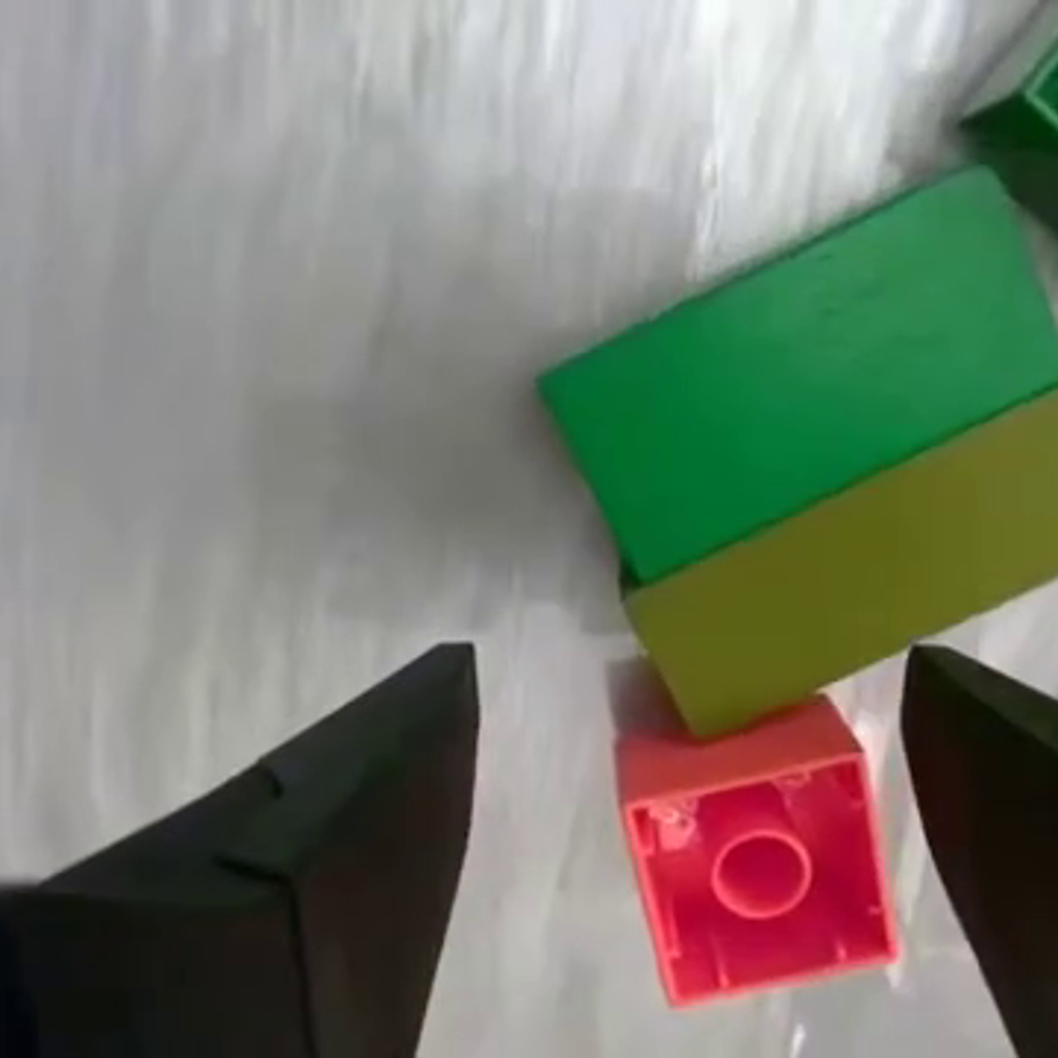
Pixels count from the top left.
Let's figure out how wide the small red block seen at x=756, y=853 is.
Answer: 3.1 cm.
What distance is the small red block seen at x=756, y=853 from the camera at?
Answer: 12.5 cm.
